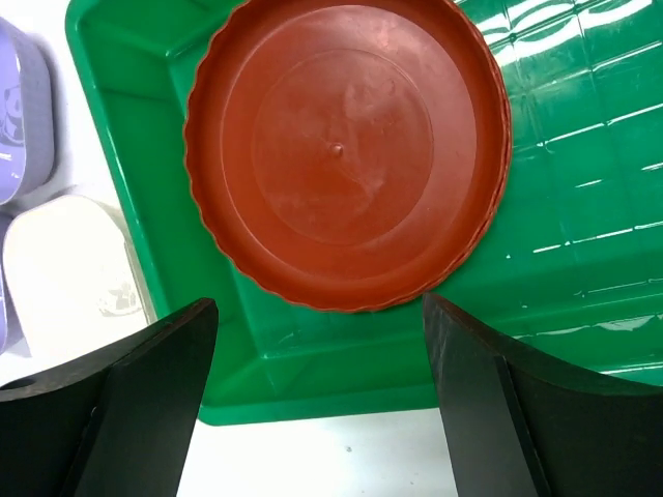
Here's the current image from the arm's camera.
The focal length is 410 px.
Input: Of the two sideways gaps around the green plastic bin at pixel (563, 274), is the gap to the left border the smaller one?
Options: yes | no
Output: no
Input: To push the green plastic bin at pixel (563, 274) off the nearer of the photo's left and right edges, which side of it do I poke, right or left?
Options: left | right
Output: left
